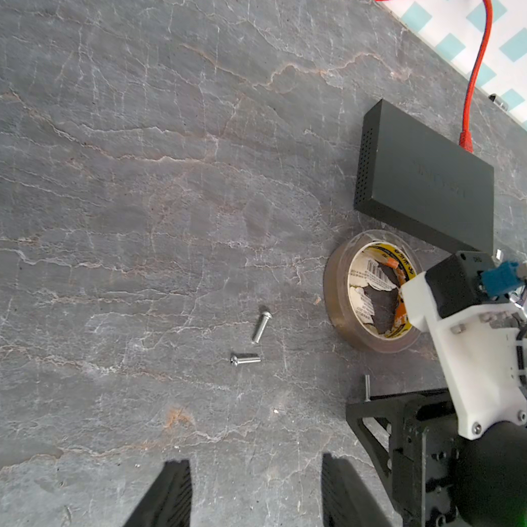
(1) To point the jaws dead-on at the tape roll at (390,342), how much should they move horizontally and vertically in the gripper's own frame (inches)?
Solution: 5in to the right; 3in down.
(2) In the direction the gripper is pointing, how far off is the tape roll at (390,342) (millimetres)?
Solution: 172mm.
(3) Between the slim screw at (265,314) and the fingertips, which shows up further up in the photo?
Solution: The slim screw at (265,314).
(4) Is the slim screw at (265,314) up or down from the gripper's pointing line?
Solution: Down.
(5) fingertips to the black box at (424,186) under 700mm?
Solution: Yep.
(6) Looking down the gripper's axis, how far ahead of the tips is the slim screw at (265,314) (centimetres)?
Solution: 16cm.
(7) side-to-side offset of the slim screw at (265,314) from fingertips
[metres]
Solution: 0.01m to the right.
